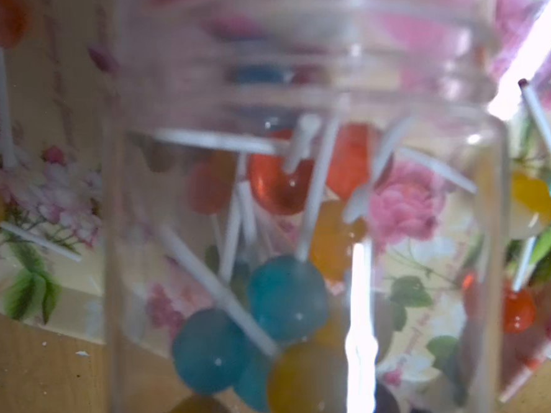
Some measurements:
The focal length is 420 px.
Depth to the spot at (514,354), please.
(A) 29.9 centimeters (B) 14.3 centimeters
(B) 14.3 centimeters
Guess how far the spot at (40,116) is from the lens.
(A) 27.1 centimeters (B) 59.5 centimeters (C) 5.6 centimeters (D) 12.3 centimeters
(D) 12.3 centimeters
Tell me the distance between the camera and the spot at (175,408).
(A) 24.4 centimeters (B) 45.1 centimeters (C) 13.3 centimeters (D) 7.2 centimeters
(D) 7.2 centimeters
